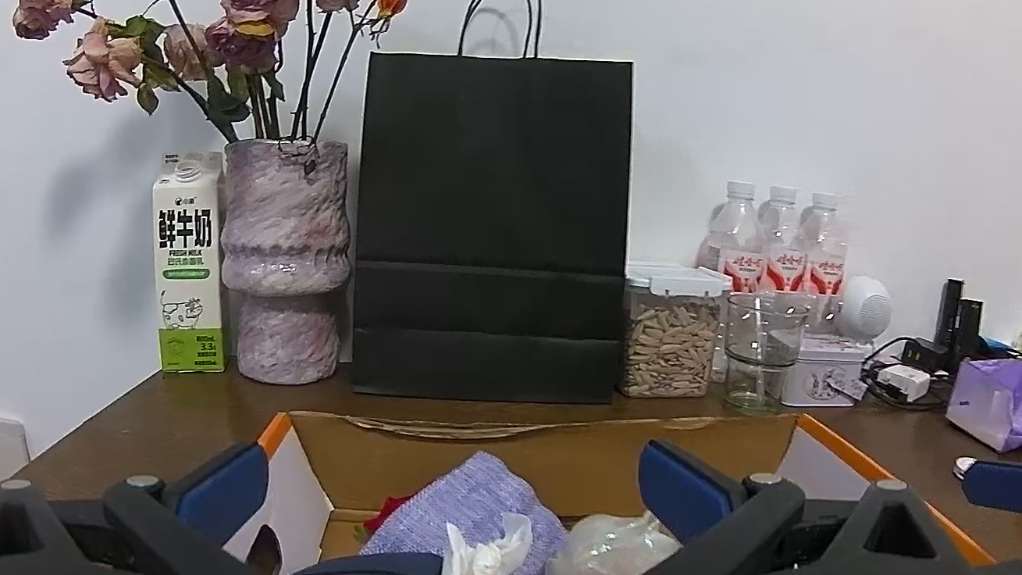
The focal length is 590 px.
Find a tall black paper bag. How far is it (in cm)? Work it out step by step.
Location: (495, 223)
Edges: (485, 400), (497, 58)
Size in the image = √((497 - 485)² + (400 - 58)²) = 342 px
Actual size ≈ 32.9 cm
Distance from the camera = focal length · actual size / size in the image = 590 · 32.9 / 342 = 56.8 cm
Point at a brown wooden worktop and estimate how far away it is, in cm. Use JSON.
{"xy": [162, 403], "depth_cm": 50.3}
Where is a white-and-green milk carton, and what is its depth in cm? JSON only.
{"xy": [190, 263], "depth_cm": 56.9}
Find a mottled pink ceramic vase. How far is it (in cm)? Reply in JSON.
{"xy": [286, 263], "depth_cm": 54.0}
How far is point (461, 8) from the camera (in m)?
0.60
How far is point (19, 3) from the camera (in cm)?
39.8
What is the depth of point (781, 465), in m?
0.34
